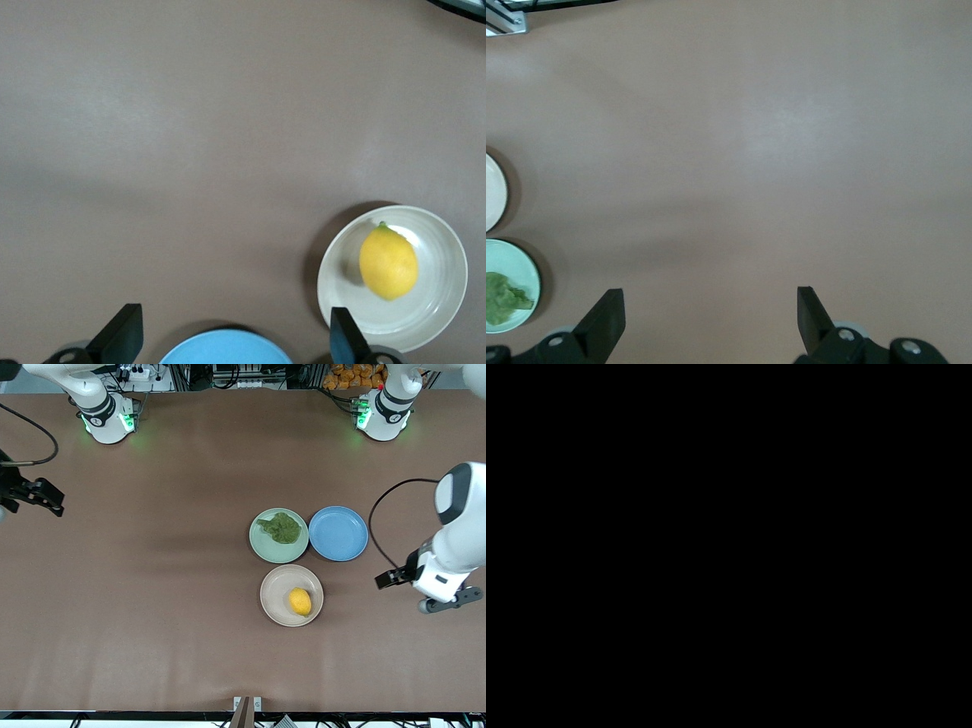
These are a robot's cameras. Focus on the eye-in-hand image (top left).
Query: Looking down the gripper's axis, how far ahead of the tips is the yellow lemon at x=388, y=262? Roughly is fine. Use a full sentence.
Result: To be level with the yellow lemon at x=388, y=262, the gripper must still advance 19 cm.
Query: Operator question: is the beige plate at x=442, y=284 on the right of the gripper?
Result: Yes.
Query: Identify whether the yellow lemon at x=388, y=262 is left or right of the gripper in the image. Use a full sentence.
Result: To line up with the yellow lemon at x=388, y=262, the gripper must shift right.
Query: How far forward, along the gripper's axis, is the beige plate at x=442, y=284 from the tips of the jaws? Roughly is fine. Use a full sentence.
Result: Depth-wise, along the approach, the beige plate at x=442, y=284 lies in front of the fingers by 25 cm.
